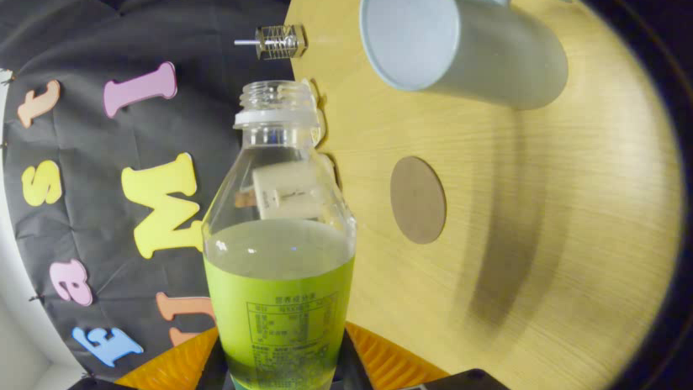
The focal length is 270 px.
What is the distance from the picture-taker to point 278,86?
9.8cm

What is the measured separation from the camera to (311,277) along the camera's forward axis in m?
0.088

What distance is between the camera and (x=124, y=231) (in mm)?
582

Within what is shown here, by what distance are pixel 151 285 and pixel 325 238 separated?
831 millimetres

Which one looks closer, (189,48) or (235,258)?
(235,258)

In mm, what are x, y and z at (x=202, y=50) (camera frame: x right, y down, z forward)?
(-392, -520, 616)

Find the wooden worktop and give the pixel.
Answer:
(536, 243)

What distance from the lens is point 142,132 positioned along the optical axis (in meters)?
0.580

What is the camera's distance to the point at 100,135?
528 millimetres

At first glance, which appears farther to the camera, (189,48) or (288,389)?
(189,48)

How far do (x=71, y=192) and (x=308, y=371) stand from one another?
91.4 centimetres

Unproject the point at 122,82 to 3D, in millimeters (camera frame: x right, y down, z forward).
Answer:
(-634, -421, 533)

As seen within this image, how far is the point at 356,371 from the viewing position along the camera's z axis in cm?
8.8

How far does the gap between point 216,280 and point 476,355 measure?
25.0 centimetres

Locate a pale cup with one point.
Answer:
(460,42)

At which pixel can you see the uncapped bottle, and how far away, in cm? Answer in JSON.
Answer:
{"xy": [280, 260], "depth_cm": 8.5}

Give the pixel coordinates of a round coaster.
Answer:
[417,199]

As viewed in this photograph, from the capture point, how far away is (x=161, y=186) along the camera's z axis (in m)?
0.616

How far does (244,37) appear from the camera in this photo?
2.146ft

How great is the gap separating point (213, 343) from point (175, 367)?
0.093 feet
